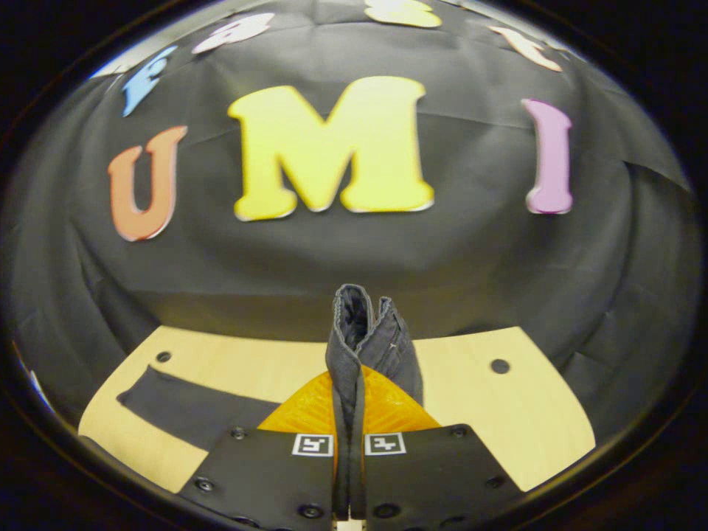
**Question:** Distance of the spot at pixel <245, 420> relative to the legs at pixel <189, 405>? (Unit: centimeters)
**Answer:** approx. 14.5 cm

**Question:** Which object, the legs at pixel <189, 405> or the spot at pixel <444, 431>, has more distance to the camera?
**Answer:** the legs at pixel <189, 405>

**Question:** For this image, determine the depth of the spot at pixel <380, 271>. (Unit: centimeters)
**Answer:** approx. 44.9 cm

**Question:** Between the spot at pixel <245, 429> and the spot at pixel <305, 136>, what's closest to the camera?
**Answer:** the spot at pixel <245, 429>

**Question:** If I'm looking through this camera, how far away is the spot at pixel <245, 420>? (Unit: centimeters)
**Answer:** approx. 30.3 cm

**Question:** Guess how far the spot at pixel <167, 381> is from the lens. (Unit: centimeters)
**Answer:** approx. 35.6 cm

